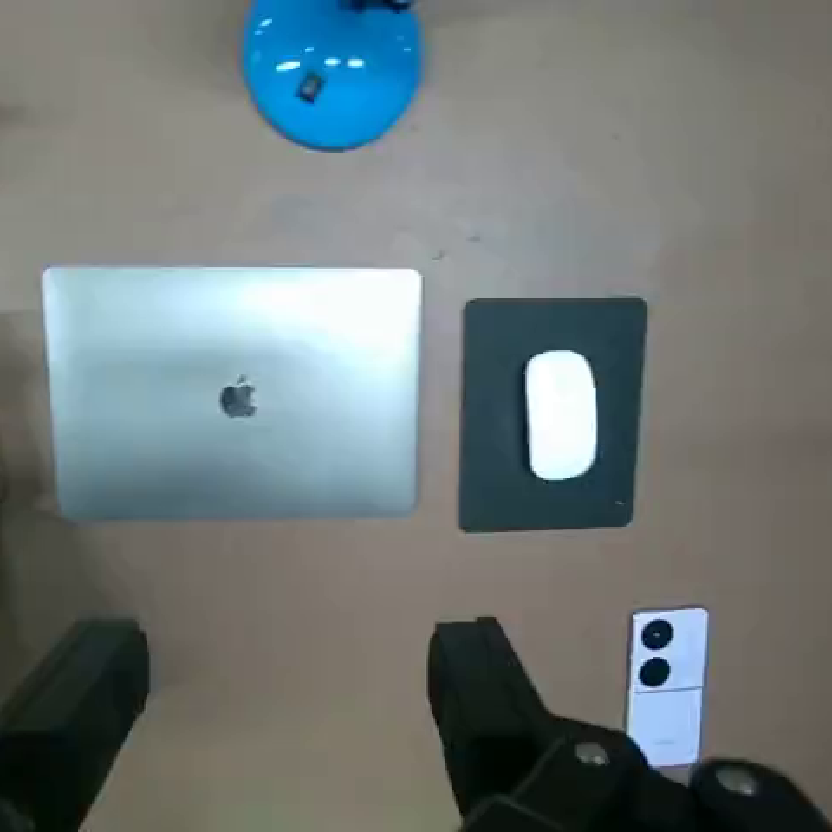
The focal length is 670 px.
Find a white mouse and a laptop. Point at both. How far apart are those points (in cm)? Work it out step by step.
White mouse: at (559, 411), depth: about 56.6 cm
Laptop: at (234, 394), depth: about 56.6 cm
Gap in the image plane: about 27.4 cm
Depth gap = 56.6 - 56.6 = 0.0 cm
Straight-line distance = sqrt(gap in the image plane^2 + depth gap^2) = sqrt(27.4^2 + 0.0^2) = 27.4 cm
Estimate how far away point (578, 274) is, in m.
0.570
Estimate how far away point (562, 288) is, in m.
0.571
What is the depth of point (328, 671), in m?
0.624
